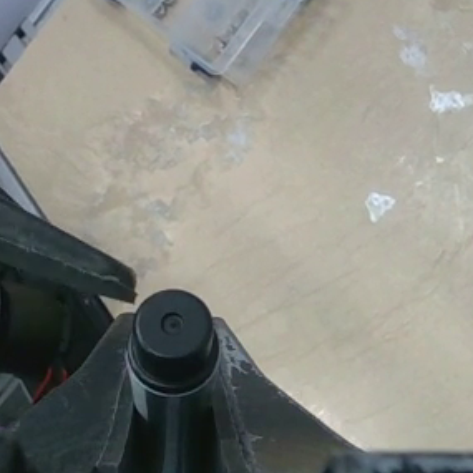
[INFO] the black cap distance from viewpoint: 0.10 m
